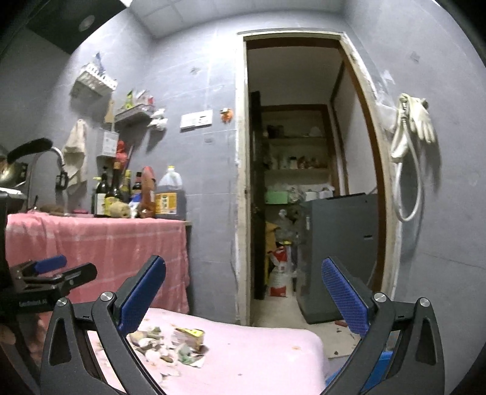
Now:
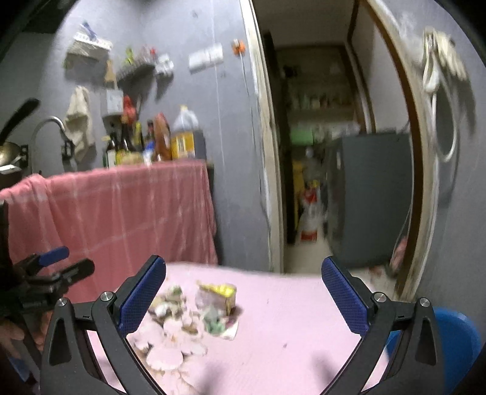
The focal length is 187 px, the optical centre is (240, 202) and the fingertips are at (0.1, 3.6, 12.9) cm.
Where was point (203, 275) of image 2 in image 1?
[178, 320]
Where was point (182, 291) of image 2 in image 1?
[161, 330]
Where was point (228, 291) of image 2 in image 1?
[198, 332]
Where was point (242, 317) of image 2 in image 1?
[208, 353]
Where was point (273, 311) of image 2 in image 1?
[234, 352]
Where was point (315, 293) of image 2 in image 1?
[273, 341]
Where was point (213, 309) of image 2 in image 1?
[185, 346]
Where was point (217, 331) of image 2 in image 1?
[188, 362]
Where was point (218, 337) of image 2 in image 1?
[189, 365]
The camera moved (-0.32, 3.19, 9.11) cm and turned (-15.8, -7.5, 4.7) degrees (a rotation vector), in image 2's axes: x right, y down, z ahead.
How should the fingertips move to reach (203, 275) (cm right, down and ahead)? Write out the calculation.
In image 1: (178, 320)
Lens distortion: too large to triangulate
Estimated depth: about 35.8 cm
Right of the camera: about -7.6 cm
Down from the camera: about 15.0 cm
From the fingertips = (right, down, depth) - fingertips = (-7.6, 15.0, 35.8) - (0.1, 3.6, 12.9) = (-7.7, 11.4, 22.9) cm
If I closed now, would that point be between the fingertips? no
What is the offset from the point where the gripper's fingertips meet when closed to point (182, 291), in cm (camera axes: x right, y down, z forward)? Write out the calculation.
In image 1: (161, 330)
Lens distortion: too large to triangulate
Estimated depth: about 30.7 cm
Right of the camera: about -10.8 cm
Down from the camera: about 16.4 cm
From the fingertips = (right, down, depth) - fingertips = (-10.8, 16.4, 30.7) - (0.1, 3.6, 12.9) = (-10.9, 12.8, 17.8) cm
If I closed now, would that point be between the fingertips? no
